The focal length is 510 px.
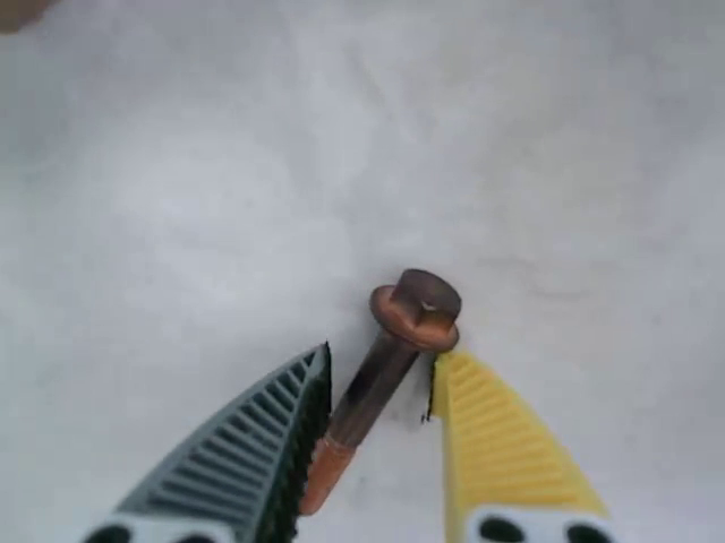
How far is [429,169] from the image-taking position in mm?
111

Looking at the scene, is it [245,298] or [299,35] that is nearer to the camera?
[299,35]

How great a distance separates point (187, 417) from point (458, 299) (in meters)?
0.079

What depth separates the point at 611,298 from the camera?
120 millimetres

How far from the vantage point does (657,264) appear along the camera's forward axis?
0.383ft

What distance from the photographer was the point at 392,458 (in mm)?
140

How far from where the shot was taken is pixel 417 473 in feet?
0.463

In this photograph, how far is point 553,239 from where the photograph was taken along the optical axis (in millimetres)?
115

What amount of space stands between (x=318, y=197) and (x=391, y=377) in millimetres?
44

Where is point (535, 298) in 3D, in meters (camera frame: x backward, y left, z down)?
(-0.121, -0.040, 0.006)

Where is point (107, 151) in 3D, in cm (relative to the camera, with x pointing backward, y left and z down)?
(-11.2, 5.6, -2.7)

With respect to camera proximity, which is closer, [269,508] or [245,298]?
[269,508]

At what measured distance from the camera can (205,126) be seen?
0.109 meters

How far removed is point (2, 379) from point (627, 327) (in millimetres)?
160

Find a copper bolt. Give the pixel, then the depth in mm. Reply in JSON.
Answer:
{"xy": [391, 368], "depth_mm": 114}

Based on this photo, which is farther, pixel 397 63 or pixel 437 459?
pixel 437 459

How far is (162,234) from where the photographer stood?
0.390 feet

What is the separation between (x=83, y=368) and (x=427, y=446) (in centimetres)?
9.3
